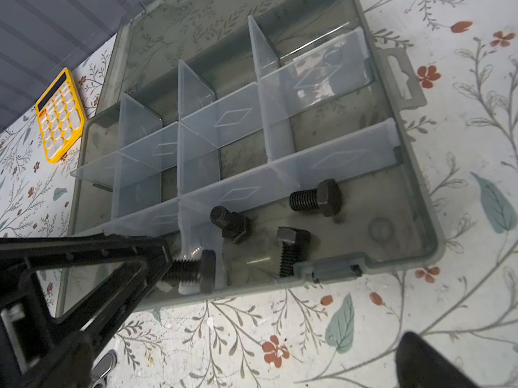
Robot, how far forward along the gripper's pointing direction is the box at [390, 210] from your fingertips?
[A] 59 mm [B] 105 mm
[B]
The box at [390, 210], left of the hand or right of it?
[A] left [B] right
[B]
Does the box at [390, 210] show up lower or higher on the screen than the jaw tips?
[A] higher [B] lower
[A]
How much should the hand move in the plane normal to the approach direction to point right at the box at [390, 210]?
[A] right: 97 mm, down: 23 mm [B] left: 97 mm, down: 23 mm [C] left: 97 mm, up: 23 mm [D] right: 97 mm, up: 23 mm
[A]
